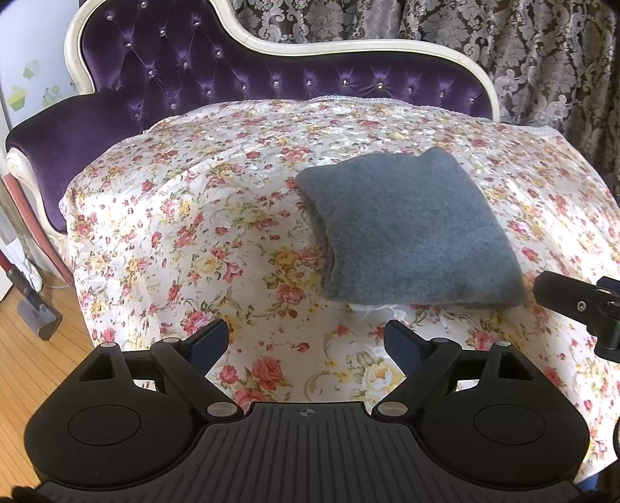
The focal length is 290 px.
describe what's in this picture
a folded grey piece of fabric lies on a flowery cover in front of a purple tufted backrest, with a black gripper in the foreground.
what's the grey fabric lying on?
it's on a light cover with a floral print.
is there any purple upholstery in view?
yes, it's purple and tufted
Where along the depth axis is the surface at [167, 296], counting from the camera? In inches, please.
11.2
